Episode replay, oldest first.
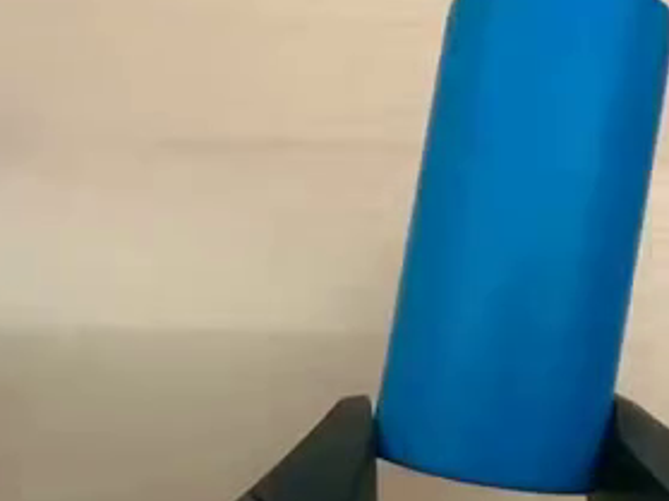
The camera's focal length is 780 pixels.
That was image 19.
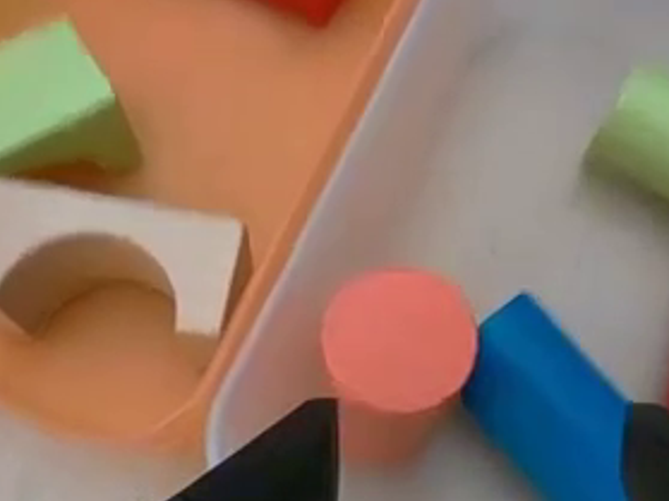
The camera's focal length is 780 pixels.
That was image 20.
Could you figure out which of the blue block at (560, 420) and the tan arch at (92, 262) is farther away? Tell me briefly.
The tan arch is farther.
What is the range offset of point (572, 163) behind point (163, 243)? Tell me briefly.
It's 4.8cm farther away.
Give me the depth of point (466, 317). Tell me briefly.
The depth is 14.1cm.
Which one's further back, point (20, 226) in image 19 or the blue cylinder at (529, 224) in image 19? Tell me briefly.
Probably point (20, 226) in image 19.
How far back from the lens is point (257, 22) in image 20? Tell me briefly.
24.4cm.
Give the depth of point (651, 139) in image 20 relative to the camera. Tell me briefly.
Somewhere near 21.0cm.
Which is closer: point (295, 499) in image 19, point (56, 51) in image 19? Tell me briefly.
Point (295, 499) in image 19 is closer.
